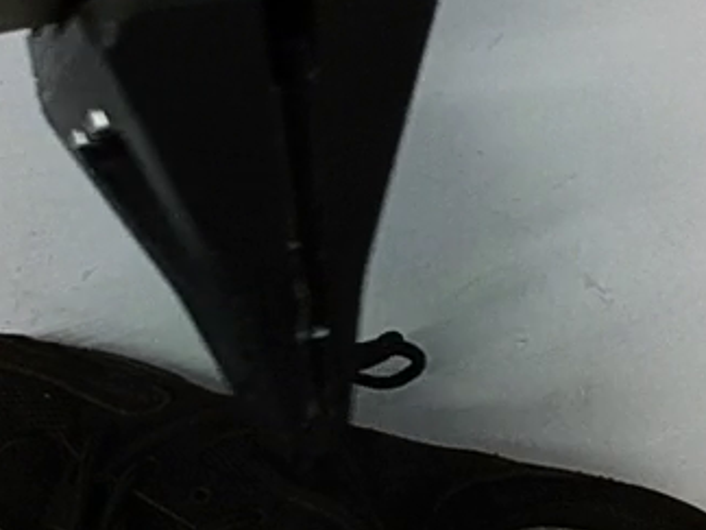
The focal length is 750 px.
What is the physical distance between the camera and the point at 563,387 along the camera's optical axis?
0.898 feet

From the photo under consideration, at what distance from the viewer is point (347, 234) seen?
0.343 feet

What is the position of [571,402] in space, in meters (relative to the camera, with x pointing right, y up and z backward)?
(0.082, -0.053, -0.272)

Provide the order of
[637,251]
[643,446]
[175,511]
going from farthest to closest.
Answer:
[637,251] > [643,446] > [175,511]

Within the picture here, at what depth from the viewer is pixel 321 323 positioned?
0.11 meters

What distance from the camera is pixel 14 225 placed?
0.27m

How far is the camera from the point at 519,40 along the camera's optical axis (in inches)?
12.85

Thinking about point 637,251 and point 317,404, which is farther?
point 637,251

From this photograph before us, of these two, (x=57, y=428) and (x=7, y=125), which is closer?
(x=57, y=428)

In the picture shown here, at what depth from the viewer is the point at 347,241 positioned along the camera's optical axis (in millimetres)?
105

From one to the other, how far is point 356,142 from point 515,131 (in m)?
0.22

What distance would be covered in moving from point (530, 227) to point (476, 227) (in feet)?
0.08

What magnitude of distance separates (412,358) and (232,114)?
0.19 m

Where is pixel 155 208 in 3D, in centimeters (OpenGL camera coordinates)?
(-2.5, 0.7, -9.3)

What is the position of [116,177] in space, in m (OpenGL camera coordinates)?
(-0.032, 0.011, -0.098)

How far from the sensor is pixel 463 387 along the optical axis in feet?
0.88

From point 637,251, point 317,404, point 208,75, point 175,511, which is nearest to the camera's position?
point 208,75

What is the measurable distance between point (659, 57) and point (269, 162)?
0.30 meters

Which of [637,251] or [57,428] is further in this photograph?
[637,251]

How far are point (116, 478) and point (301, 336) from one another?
10.1 centimetres

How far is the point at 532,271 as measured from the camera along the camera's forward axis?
0.29 meters

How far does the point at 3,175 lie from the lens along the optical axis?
271 millimetres

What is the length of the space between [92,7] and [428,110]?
0.24 m
